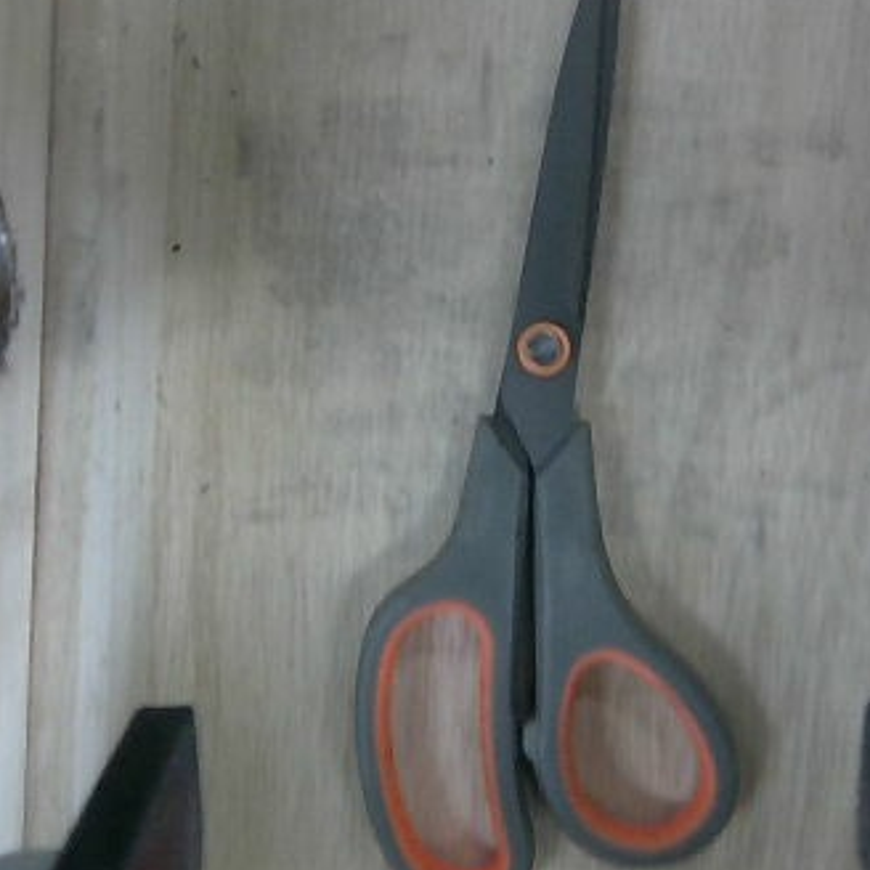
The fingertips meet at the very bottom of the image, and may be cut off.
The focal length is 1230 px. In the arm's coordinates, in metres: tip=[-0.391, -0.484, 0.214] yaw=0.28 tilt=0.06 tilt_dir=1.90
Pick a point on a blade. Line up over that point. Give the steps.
Blade: pixel (537, 401)
Where the gripper would land: (494, 665)
Error right in the image ≈ 0.009 m
Error up in the image ≈ 0.052 m
Image right, in the arm's axes = (cos(yaw), sin(yaw)) = (cos(0.28), sin(0.28)) = (0.961, 0.276)
Image up, in the arm's axes = (-sin(yaw), cos(yaw)) = (-0.276, 0.961)
Move = error right * image right + error up * image up = 0.009 * (0.961, 0.276) + 0.052 * (-0.276, 0.961) = (-0.006, 0.052) m
Target = tip + move = (-0.391, -0.484) + (-0.006, 0.052) = (-0.397, -0.432) m
Length of the move = sqrt((-0.006)^2 + 0.052^2) = 0.052 m
Lined up already (within 0.02 m)? 0.052 >= 0.02, so no
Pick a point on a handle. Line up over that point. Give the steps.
Handle: pixel (441, 690)
Where the gripper would land: (494, 665)
Error right in the image ≈ -0.011 m
Error up in the image ≈ -0.008 m
Image right, in the arm's axes = (cos(yaw), sin(yaw)) = (cos(0.28), sin(0.28)) = (0.961, 0.276)
Image up, in the arm's axes = (-sin(yaw), cos(yaw)) = (-0.276, 0.961)
Move = error right * image right + error up * image up = -0.011 * (0.961, 0.276) + (-0.008) * (-0.276, 0.961) = (-0.008, -0.011) m
Target = tip + move = (-0.391, -0.484) + (-0.008, -0.011) = (-0.399, -0.495) m
Length of the move = sqrt((-0.008)^2 + (-0.011)^2) = 0.014 m
Lined up already (within 0.02 m)? 0.014 < 0.02, so yes
